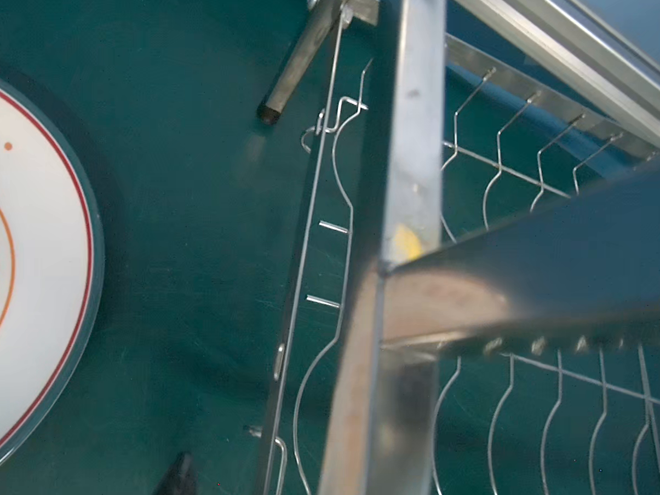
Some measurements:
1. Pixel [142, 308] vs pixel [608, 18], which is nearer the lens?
Pixel [142, 308].
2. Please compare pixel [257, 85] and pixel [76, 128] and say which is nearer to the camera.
Pixel [76, 128].
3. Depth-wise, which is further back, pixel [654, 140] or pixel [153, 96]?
Pixel [654, 140].
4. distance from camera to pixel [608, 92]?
28.6 cm.
